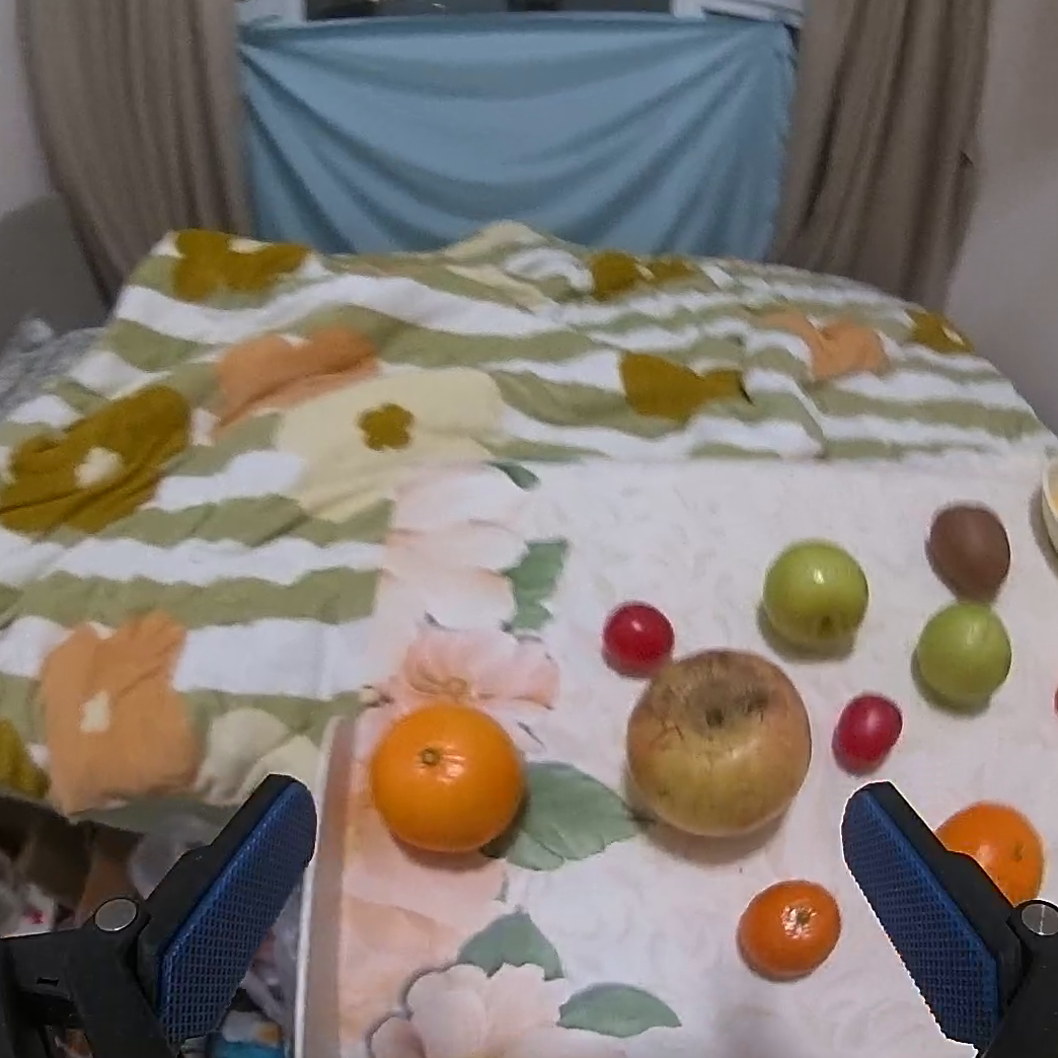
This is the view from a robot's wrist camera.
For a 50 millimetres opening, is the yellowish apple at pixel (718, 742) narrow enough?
no
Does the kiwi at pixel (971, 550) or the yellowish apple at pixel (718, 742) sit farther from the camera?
The more distant is the kiwi.
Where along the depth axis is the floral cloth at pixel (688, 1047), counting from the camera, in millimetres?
About 183 millimetres from the camera.
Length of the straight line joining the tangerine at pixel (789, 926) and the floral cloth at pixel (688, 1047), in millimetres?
Approximately 59 millimetres.
